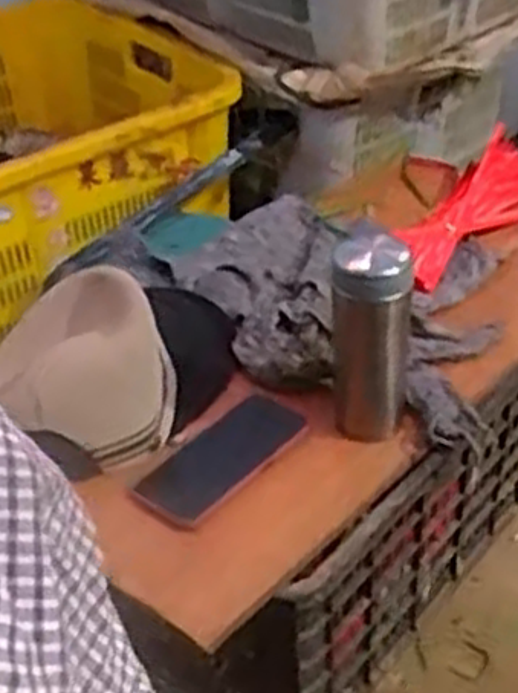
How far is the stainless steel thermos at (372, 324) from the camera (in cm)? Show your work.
Edge pixels: (372, 232), (372, 443)
Physical size across the line of sight ~ 19.0 cm
Size in pixels = 443 - 232 = 211 px
Focal length ~ 1000 px
Distance from the camera = focal length * physical size / size in pixels = 1000 * 19.0 / 211 = 90.0 cm
